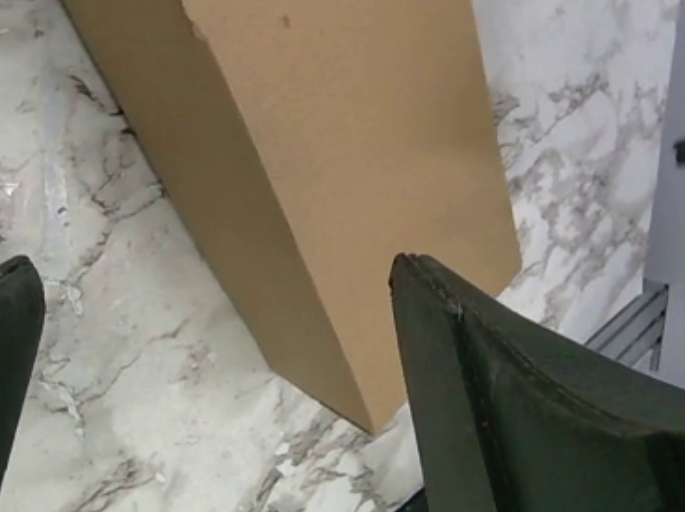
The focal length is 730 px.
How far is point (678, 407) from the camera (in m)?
0.072
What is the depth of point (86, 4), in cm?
18.4
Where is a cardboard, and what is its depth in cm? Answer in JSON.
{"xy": [268, 2], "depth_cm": 17.0}
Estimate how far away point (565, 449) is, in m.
0.071
